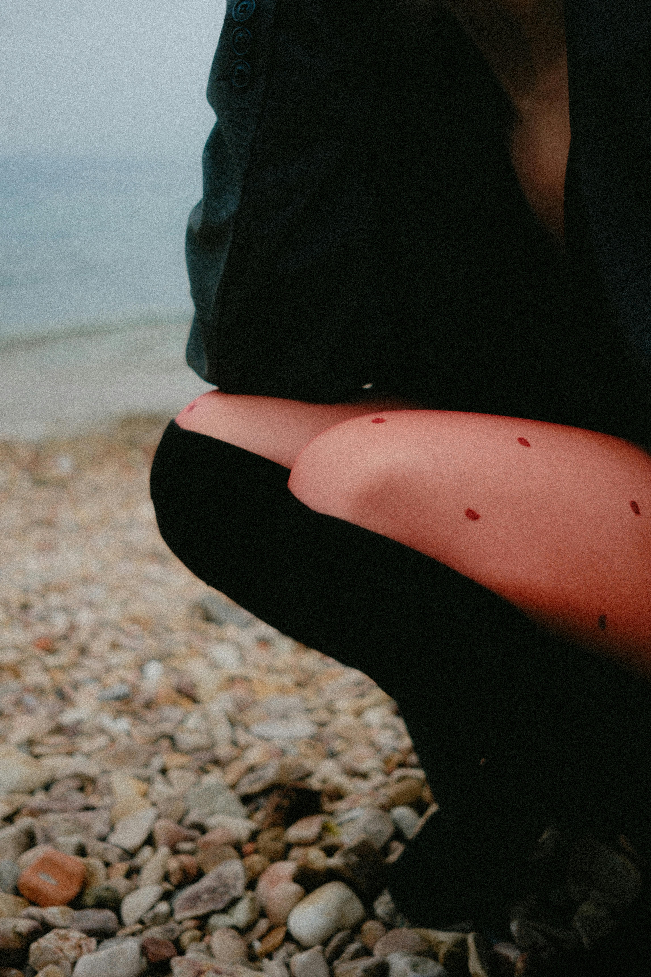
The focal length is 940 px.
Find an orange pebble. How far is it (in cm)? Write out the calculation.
Pixel: (53, 879)
Opposite edges: (19, 890), (85, 867)
Span in the image = √((85 - 19)² + (890 - 867)²) = 70 px
True span ≈ 5.7 cm
Distance = focal length · true span / span in the image = 940 · 5.7 / 70 = 76.5 cm
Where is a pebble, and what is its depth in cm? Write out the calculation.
Pixel: (325, 914)
Opposite edges: (290, 932), (357, 897)
Span in the image = √((357 - 290)² + (932 - 897)²) = 76 px
True span ≈ 6.1 cm
Distance = focal length · true span / span in the image = 940 · 6.1 / 76 = 75.4 cm
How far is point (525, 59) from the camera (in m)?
0.62
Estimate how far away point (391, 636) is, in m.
0.57
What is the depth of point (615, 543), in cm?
54.7
